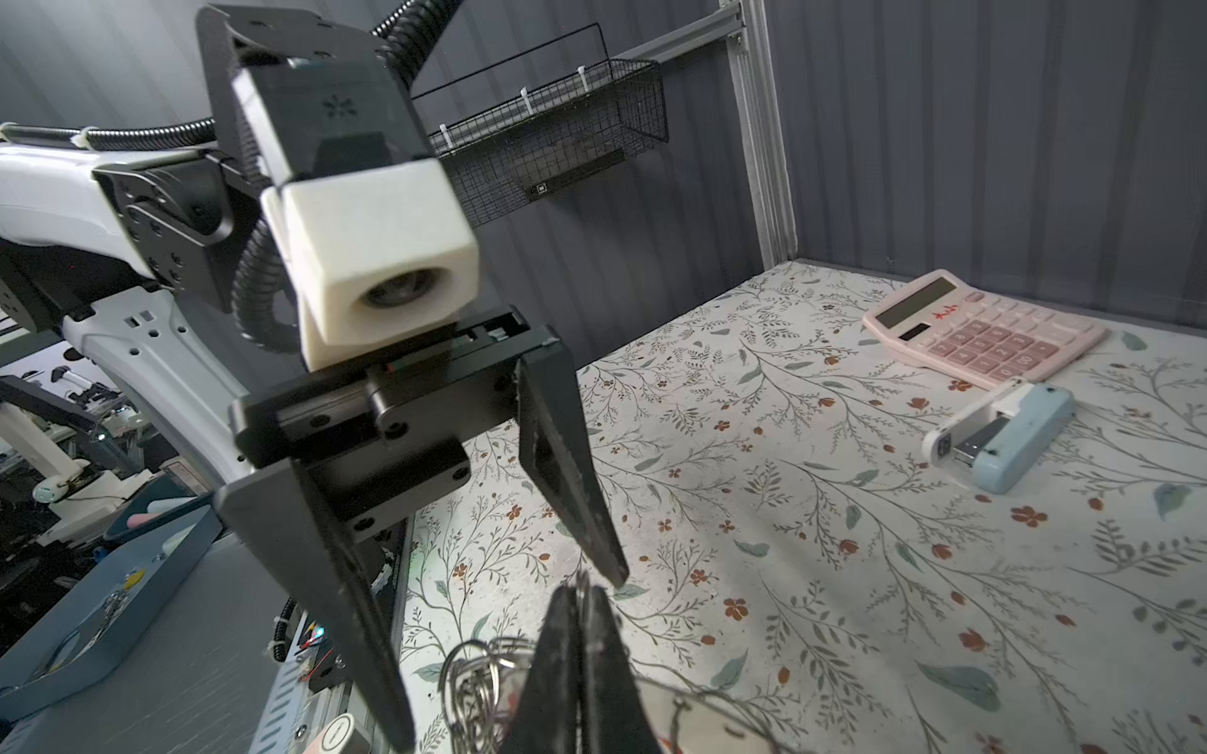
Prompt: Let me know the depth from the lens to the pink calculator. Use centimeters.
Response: 41.1 centimeters

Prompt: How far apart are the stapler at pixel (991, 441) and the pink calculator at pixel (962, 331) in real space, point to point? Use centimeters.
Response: 15.8 centimeters

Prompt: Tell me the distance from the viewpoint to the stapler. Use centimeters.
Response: 30.2 centimeters

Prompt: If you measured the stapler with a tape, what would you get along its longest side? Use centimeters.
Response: 9.4 centimeters

